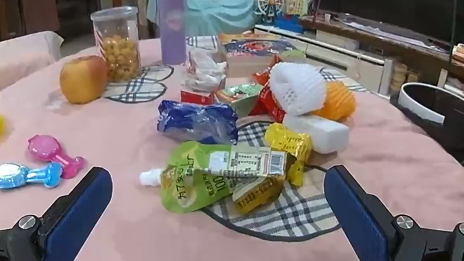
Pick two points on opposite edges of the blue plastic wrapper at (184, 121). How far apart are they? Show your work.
True size ≈ 9.8 cm
Endpoints: (157, 120), (236, 125)
Size in the image = √((236 - 157)² + (125 - 120)²) = 79 px
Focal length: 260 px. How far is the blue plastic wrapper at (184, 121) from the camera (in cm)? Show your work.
Distance = focal length · true size / size in the image = 260 · 9.8 / 79 = 32.3 cm
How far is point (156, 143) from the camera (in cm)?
31.8
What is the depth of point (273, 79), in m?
0.344
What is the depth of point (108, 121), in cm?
36.1
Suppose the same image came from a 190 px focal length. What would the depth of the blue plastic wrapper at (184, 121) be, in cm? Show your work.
Distance = focal length · true size / size in the image = 190 · 9.8 / 79 = 23.6 cm
